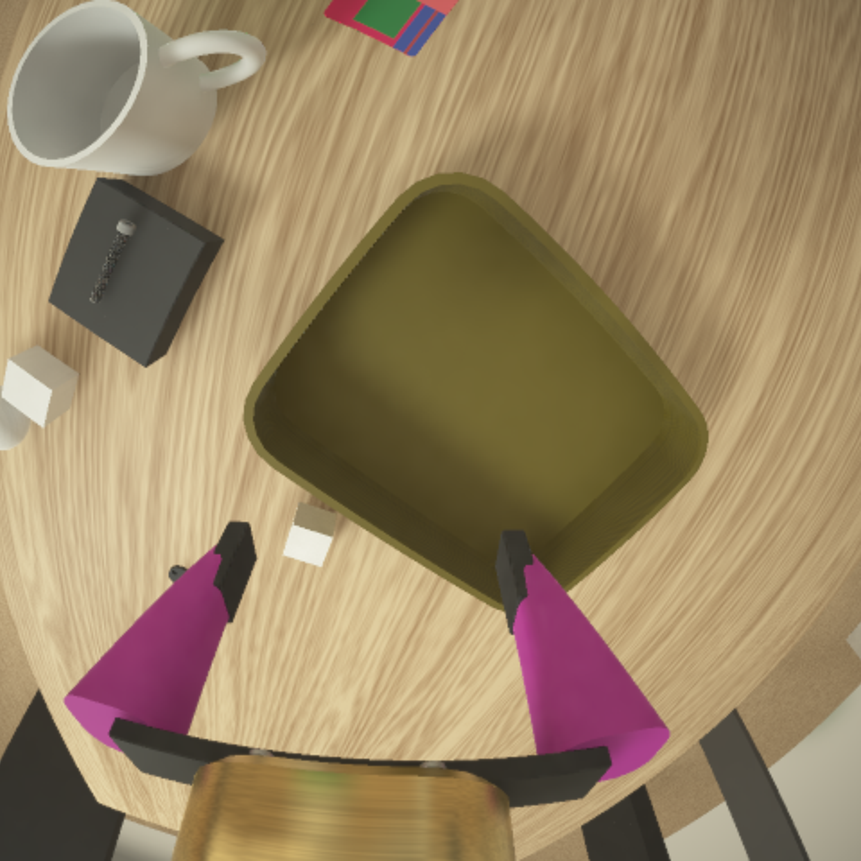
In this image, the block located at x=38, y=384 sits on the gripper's left.
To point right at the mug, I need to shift 147 millimetres to the left and 203 millimetres up.
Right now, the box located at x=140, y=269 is 171 millimetres from the gripper tips.
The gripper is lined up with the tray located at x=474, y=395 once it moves 48 millimetres to the right and 17 millimetres up.
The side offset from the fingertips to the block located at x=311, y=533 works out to 44 millimetres to the left.
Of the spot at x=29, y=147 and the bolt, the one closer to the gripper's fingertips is the bolt.
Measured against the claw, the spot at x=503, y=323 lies right.
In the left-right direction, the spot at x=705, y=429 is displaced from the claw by 172 millimetres to the right.
